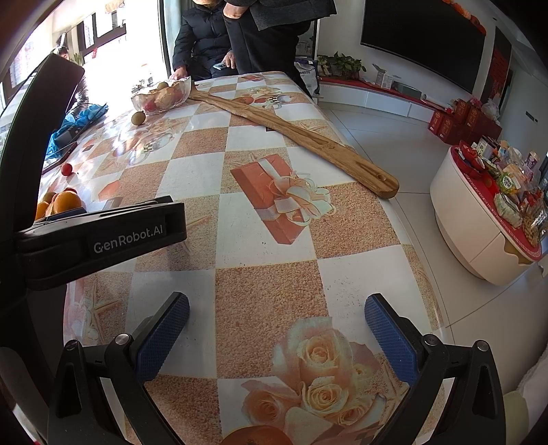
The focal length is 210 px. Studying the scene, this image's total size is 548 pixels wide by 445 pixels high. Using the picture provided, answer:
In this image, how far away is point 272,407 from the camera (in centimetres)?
7.8

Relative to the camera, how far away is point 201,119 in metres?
0.262

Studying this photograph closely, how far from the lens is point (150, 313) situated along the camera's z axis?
0.105 meters

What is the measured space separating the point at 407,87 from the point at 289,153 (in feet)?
7.784

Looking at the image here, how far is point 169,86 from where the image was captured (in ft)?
1.019

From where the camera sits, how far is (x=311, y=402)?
79 millimetres

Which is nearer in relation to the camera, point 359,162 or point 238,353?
point 238,353

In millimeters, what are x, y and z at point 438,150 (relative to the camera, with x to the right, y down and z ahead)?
(1507, -780, 1426)

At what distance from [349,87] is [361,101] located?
7.50 inches

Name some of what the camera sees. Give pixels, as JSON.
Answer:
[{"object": "round white stand", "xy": [480, 219]}]

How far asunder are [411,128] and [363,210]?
224.0 centimetres

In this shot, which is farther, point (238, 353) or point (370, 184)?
point (370, 184)

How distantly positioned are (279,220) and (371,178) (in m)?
0.085

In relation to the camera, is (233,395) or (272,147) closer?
(233,395)

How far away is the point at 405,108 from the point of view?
160.2 cm

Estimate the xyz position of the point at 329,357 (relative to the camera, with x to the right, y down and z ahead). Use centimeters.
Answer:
(2.7, 6.3, 9.3)

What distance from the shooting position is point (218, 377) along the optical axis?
87 millimetres

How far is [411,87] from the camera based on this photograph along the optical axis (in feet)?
4.943
